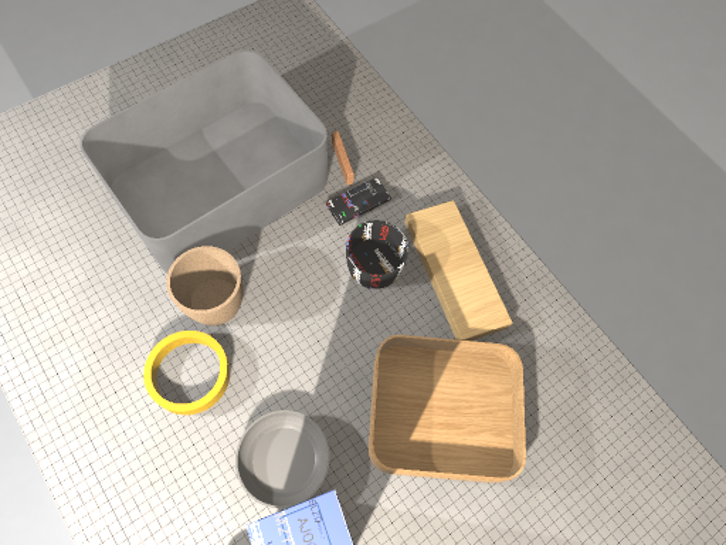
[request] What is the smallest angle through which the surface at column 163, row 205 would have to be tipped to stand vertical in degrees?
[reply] About 90 degrees
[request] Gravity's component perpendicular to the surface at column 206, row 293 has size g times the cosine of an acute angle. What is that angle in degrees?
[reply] About 1 degree
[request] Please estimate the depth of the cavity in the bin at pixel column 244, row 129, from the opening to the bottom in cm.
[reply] About 9.7 centimeters
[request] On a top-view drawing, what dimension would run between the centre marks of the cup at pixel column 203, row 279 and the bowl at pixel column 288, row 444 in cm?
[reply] About 20.8 centimeters
